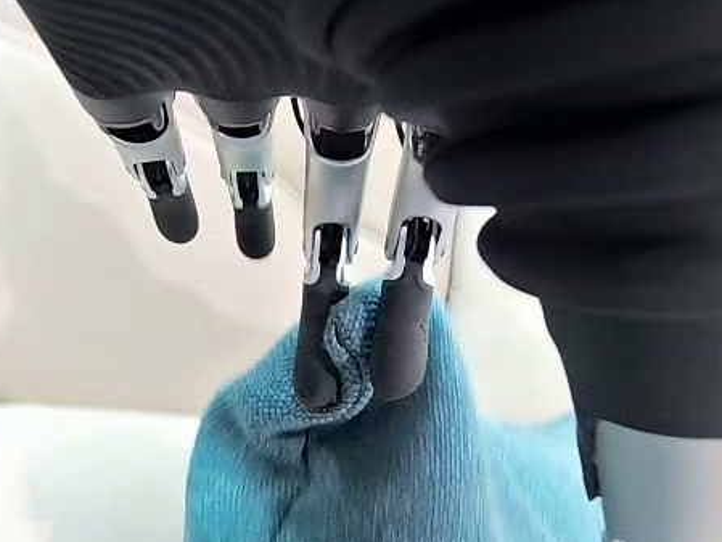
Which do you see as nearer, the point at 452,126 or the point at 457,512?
the point at 452,126

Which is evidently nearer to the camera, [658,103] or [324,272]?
[658,103]

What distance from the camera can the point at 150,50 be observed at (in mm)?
82

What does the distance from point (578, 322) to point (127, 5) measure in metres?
0.075

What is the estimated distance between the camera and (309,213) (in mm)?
126

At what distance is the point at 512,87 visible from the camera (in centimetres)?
5.5

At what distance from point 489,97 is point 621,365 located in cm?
3.8

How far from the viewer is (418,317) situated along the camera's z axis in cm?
11.2

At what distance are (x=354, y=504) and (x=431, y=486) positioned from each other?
0.068ft

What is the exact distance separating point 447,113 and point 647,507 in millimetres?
61

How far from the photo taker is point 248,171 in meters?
0.136

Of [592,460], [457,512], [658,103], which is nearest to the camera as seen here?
[658,103]

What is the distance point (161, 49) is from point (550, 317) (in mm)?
73

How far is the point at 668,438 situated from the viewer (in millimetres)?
63

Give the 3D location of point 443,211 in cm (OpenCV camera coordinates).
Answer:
(1.8, -1.3, 11.0)

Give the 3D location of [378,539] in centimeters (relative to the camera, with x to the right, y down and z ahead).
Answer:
(0.4, 6.7, 11.6)

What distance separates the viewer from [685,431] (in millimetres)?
61

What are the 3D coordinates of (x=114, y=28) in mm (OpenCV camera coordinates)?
(-37, -36, 76)

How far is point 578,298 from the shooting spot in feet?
0.205

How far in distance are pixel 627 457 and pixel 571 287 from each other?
0.091 feet

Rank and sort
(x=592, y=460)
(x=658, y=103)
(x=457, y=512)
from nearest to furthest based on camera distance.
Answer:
1. (x=658, y=103)
2. (x=592, y=460)
3. (x=457, y=512)

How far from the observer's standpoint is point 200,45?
7.9cm
